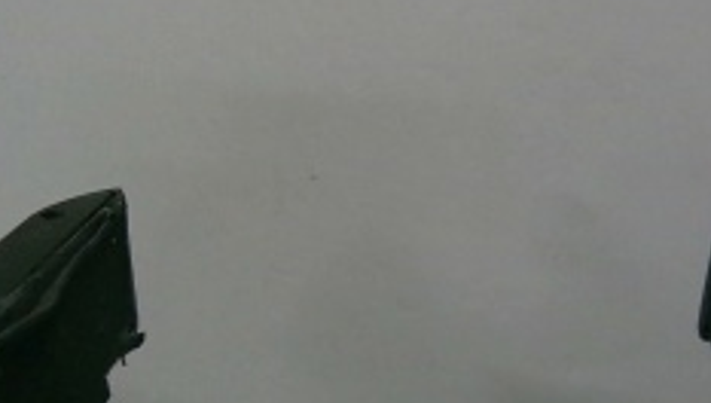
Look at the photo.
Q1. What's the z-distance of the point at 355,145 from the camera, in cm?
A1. Around 16.3 cm.

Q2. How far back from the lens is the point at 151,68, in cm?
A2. 17.5 cm or so.

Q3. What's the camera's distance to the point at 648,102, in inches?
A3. 6.7 in.

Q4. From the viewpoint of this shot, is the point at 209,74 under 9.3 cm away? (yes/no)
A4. no

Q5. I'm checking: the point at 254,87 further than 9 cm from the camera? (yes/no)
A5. yes

